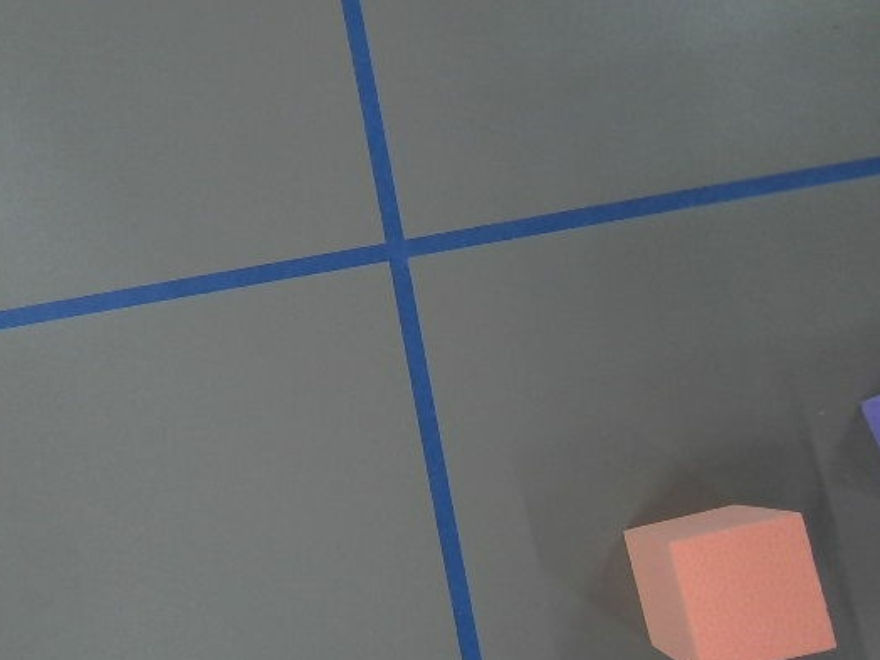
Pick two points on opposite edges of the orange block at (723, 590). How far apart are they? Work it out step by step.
True size ~ 8.1 cm
Opposite edges: (642, 610), (815, 569)
Size in pixels = sqrt((815 - 642)**2 + (610 - 569)**2) = 178 px
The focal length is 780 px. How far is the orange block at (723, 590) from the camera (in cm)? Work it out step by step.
Distance = focal length * true size / size in pixels = 780 * 8.1 / 178 = 35.5 cm
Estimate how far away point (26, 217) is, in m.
0.42
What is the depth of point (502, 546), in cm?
40.5
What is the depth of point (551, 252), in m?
0.41
